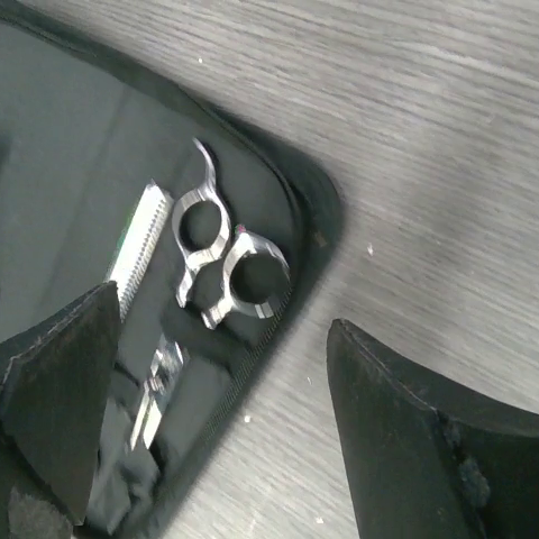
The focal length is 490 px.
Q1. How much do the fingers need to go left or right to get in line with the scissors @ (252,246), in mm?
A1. Right by 13 millimeters

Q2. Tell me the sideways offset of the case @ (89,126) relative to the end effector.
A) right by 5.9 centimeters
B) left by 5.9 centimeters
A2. B) left by 5.9 centimeters

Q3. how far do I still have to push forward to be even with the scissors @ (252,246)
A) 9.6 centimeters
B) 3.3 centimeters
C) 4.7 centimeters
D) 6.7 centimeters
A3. C) 4.7 centimeters

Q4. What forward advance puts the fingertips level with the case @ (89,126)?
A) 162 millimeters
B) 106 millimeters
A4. B) 106 millimeters

